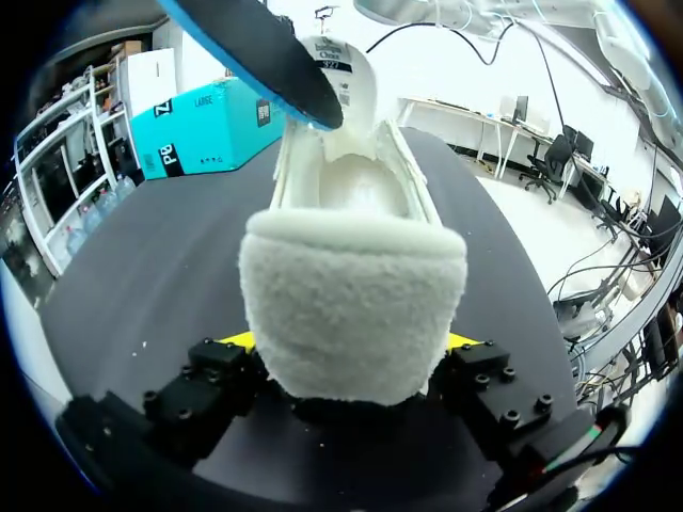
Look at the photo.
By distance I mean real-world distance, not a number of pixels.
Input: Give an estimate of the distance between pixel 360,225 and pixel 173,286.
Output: about 19.4 cm
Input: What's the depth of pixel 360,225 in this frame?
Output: about 4.6 cm
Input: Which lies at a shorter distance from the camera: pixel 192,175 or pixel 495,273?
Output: pixel 495,273
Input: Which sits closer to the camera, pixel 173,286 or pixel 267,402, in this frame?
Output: pixel 267,402
